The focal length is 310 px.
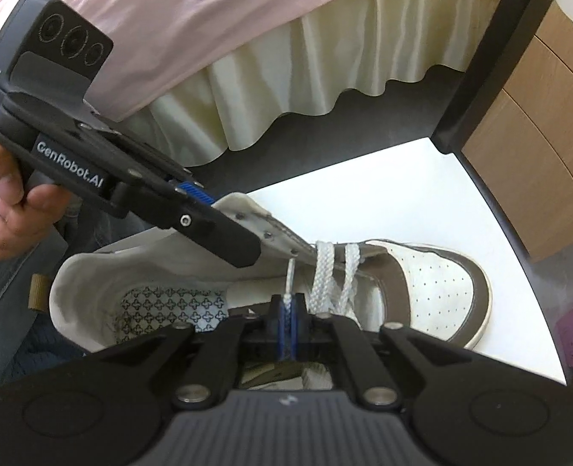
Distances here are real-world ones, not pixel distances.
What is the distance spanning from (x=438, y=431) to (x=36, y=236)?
22.0 cm

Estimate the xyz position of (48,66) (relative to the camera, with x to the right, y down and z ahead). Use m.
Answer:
(-0.142, -0.098, 0.130)

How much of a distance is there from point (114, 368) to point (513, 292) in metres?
0.290

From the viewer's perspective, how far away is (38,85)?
0.129m

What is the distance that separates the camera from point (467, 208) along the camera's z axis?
0.840 ft

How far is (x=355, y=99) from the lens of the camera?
0.801 metres

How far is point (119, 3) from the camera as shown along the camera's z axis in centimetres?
27.4

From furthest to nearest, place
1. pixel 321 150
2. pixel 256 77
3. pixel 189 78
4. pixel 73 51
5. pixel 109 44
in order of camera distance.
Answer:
pixel 321 150 → pixel 256 77 → pixel 189 78 → pixel 109 44 → pixel 73 51

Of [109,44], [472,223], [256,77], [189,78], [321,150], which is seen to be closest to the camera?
[109,44]

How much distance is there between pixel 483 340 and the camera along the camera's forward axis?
0.214 meters

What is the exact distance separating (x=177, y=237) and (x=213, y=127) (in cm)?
41.8

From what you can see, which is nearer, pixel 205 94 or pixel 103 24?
pixel 103 24

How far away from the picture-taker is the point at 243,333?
0.094 metres

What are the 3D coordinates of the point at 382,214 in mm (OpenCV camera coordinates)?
(81, -16, 260)

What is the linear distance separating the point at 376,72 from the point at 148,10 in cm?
43.5

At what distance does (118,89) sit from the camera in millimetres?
375

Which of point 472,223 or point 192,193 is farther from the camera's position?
point 472,223

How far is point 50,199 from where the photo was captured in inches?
5.53

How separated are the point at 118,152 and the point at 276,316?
0.103 m

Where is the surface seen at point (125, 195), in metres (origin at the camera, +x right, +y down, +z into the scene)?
(-0.066, -0.015, 0.119)

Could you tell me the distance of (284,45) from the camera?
1.456 ft

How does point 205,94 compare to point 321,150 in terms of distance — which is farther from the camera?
point 321,150

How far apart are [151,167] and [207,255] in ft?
0.214
